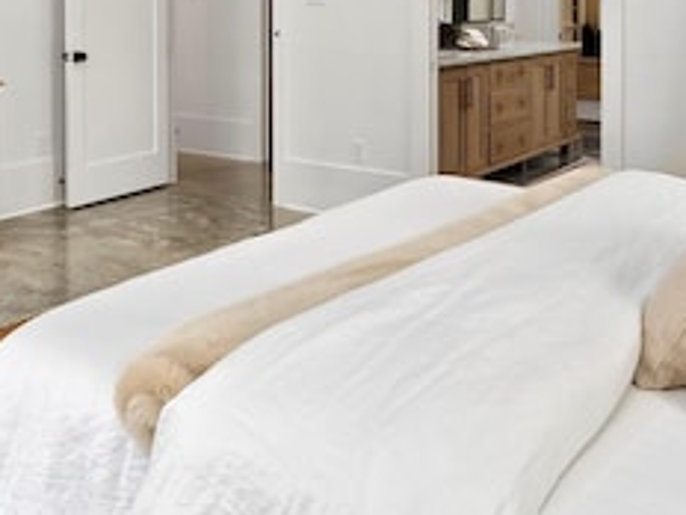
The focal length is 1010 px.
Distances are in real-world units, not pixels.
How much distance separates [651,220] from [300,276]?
0.84 metres

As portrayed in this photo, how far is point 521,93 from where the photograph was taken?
6457mm

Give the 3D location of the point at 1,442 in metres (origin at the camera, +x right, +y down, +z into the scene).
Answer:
(-0.52, 0.28, 1.53)

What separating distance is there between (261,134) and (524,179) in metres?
1.94

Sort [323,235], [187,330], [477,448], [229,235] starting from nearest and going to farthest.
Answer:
[477,448], [187,330], [323,235], [229,235]

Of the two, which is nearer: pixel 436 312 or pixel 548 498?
pixel 548 498

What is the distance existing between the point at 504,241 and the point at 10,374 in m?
0.98

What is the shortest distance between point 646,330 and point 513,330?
0.86 ft

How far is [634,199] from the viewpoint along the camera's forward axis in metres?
2.48

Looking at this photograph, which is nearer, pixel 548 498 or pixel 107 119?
pixel 548 498

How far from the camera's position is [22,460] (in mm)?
1510

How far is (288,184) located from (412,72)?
1.01 m

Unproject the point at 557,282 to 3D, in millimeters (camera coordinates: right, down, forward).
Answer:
(348, 33, 1789)

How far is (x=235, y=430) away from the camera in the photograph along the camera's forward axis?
1322 millimetres

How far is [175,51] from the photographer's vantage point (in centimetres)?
757

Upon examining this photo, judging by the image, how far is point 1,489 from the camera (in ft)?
5.01

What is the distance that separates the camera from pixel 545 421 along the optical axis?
1.35 m

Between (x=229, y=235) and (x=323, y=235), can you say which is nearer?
(x=323, y=235)

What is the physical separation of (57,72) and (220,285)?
4.09m

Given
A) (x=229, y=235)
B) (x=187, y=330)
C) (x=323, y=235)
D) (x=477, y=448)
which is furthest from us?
(x=229, y=235)

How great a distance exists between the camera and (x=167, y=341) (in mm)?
1494

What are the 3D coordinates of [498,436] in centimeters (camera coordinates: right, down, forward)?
(18, 21, 129)

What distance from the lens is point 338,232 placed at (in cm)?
229
